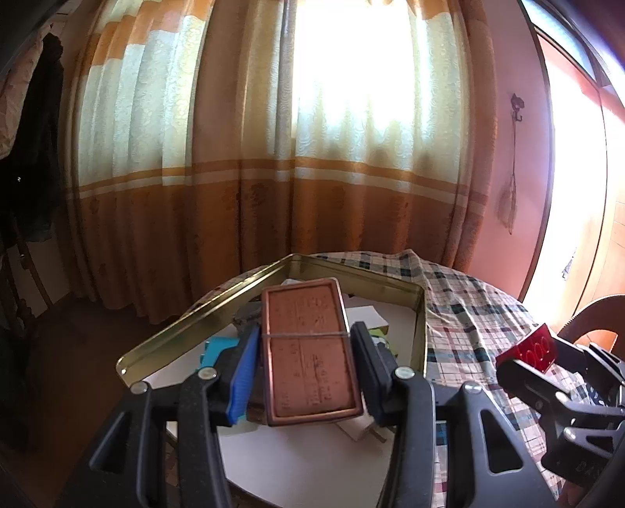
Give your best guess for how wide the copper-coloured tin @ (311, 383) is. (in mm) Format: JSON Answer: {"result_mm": 40}
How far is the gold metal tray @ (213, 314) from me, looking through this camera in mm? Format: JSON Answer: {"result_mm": 225}
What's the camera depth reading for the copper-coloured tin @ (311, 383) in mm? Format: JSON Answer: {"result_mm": 93}
